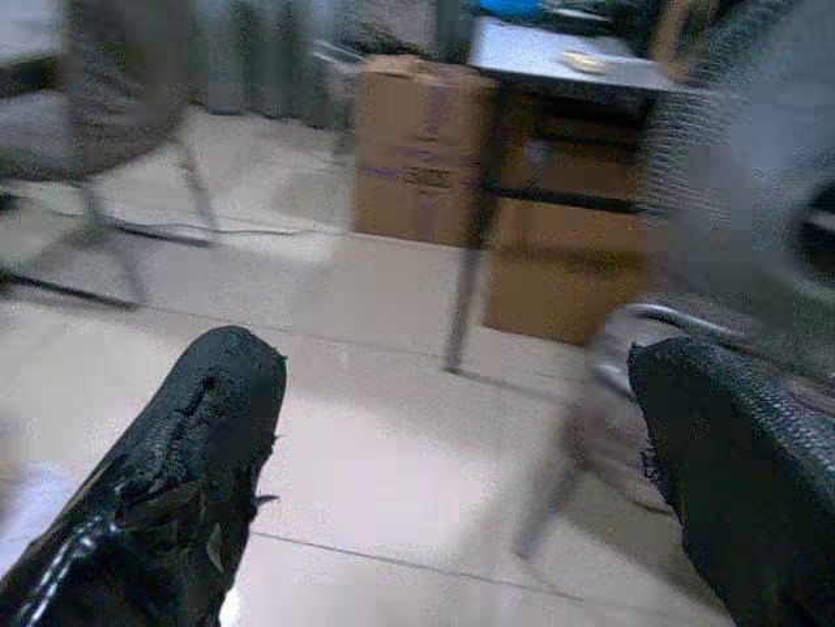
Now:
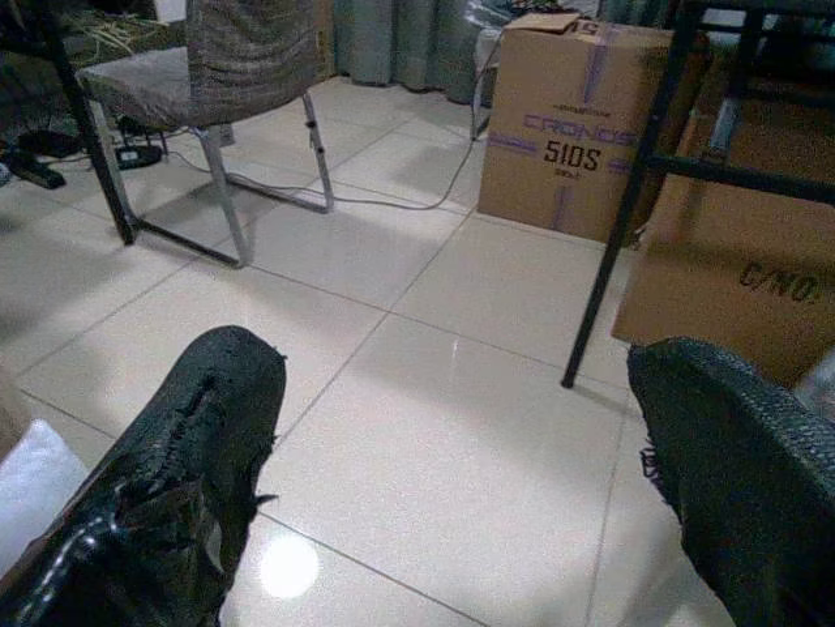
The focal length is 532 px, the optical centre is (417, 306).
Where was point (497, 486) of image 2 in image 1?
[408, 461]
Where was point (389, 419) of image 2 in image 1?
[308, 424]
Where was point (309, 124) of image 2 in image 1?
[185, 166]
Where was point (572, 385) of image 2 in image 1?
[454, 370]
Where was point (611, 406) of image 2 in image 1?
[488, 383]
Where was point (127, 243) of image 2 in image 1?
[1, 299]
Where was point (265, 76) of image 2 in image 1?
[143, 128]
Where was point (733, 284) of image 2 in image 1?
[564, 273]
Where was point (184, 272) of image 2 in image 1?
[77, 321]
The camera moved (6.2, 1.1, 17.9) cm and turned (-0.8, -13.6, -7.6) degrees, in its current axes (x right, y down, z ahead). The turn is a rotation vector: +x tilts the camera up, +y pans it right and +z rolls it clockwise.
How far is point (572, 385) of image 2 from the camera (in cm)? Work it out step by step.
In image 1: (454, 370)
Lens distortion: small
With the camera's turn undone = (454, 370) rotated by (0.8, 13.6, 7.6) degrees = (576, 378)
Parallax in y = 378 - 385 = -7 px, too small to triangulate
Depth ~ 107.3 cm
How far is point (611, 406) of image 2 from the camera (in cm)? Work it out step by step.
In image 1: (488, 383)
Lens distortion: small
With the camera's turn undone = (488, 383) rotated by (0.8, 13.6, 7.6) degrees = (611, 398)
Parallax in y = 398 - 406 = -8 px, too small to triangulate
Depth ~ 103.7 cm
